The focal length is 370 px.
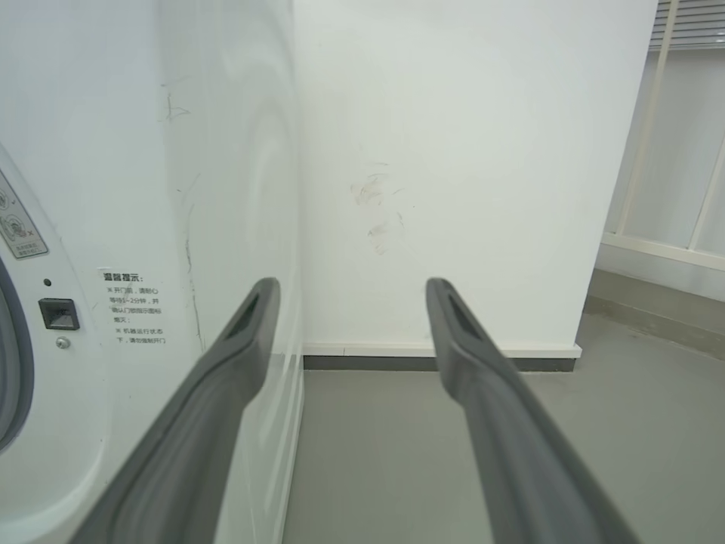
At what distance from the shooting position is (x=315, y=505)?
62.8 centimetres

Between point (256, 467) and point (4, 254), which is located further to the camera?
point (256, 467)

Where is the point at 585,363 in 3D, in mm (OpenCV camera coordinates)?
(600, 248, 1017)

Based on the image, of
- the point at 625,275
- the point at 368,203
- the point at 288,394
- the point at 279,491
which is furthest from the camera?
the point at 625,275

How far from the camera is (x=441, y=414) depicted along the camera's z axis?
0.839 metres

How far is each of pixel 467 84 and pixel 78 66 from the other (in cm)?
73.0

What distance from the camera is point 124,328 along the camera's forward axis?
21.7 centimetres

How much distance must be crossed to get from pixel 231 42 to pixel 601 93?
30.41 inches

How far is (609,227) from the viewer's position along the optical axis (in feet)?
4.302

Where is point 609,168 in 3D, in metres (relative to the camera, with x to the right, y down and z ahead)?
(0.525, -0.221, 0.798)

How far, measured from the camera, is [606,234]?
4.324 ft

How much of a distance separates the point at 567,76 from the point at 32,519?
3.360ft

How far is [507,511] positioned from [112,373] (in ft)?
0.819

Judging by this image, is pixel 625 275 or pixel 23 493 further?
pixel 625 275

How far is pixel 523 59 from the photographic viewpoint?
0.729m

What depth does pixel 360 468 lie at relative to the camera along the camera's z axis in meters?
0.700

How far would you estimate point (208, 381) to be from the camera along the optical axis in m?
0.074

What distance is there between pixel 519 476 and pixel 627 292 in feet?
4.824

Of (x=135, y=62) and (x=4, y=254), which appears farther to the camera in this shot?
(x=4, y=254)

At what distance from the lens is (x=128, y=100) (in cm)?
17.2

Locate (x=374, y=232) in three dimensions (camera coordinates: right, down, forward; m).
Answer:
(0.027, -0.091, 0.856)

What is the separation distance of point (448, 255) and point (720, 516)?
66.2 cm

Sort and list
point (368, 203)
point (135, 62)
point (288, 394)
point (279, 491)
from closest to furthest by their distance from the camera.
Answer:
point (135, 62), point (279, 491), point (288, 394), point (368, 203)
